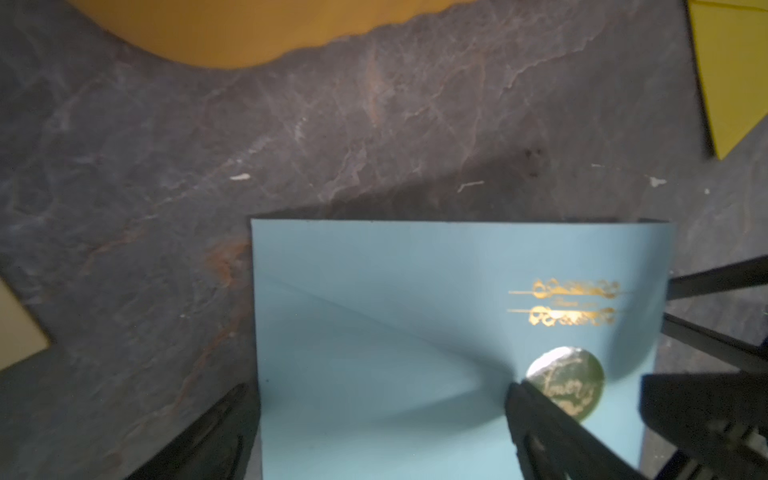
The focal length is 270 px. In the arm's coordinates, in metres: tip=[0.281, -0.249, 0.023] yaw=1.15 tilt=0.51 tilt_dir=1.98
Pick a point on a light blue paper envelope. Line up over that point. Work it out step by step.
Light blue paper envelope: at (398, 337)
Where the gripper would land: (373, 378)
Gap right in the image ≈ 0.010 m
Gap up in the image ≈ 0.014 m
Image right, in the arm's axes = (cos(yaw), sin(yaw)) = (cos(1.15), sin(1.15)) = (0.408, 0.913)
Image up, in the arm's axes = (-sin(yaw), cos(yaw)) = (-0.913, 0.408)
Move = gap right * image right + gap up * image up = 0.010 * (0.408, 0.913) + 0.014 * (-0.913, 0.408) = (-0.009, 0.015) m
New position = tip + move = (0.281, -0.249) + (-0.009, 0.015) = (0.272, -0.234) m
Length of the move = sqrt((-0.009)^2 + 0.015^2) = 0.017 m
Lined up before moving (within 0.02 m)? 0.017 < 0.02, so yes
